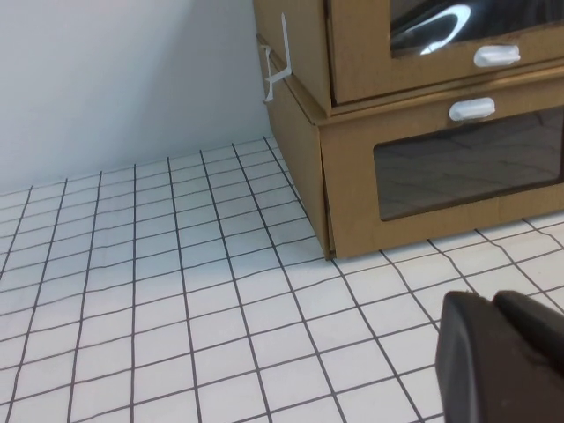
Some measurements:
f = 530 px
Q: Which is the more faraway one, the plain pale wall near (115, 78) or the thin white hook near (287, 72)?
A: I'd go with the plain pale wall.
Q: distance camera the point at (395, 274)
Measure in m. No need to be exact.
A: It's about 0.47 meters away.
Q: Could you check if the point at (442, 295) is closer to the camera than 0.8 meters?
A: Yes
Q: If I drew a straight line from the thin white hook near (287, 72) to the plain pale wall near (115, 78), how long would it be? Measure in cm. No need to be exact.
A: My estimate is 27 centimeters.
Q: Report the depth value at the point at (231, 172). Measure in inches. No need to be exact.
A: It's about 27 inches away.
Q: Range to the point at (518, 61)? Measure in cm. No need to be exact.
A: Close to 43 centimeters.
